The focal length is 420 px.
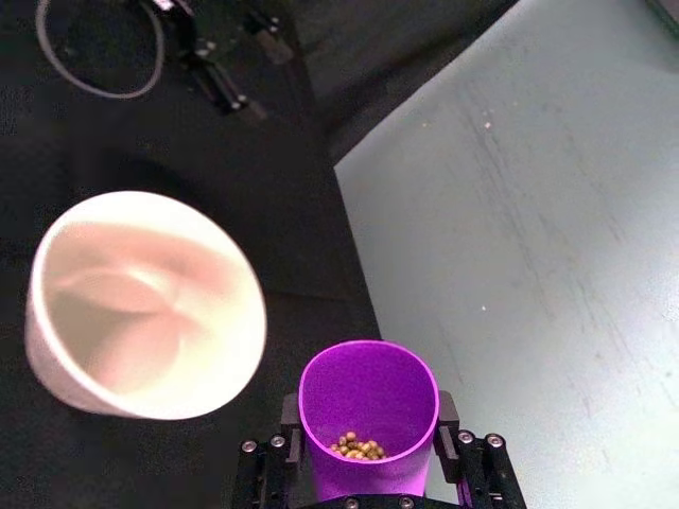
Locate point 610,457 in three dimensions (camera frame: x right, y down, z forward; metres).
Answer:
(0.382, 0.285, 0.582)

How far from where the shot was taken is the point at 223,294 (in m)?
0.292

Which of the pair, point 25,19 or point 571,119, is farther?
point 571,119

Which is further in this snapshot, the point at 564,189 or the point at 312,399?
the point at 564,189

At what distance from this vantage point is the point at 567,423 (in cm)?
62.2

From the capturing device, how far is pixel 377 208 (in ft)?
3.013

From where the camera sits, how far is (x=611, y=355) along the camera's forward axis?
602 millimetres

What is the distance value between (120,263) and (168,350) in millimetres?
67

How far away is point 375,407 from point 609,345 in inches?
22.85

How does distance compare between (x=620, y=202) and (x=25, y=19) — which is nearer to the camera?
(x=25, y=19)

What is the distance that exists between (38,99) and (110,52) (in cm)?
10.2

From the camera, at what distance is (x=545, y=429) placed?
63.9 cm

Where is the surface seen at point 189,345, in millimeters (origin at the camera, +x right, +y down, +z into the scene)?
(-105, 63, 294)

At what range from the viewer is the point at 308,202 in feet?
1.727

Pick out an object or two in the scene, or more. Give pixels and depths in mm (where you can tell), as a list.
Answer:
- bowl (64, 371): 183 mm
- cup (366, 393): 171 mm
- mung beans (355, 449)

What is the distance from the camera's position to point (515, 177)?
0.736 m

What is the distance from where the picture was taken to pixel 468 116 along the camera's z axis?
814 millimetres

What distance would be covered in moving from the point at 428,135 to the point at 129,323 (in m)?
0.734
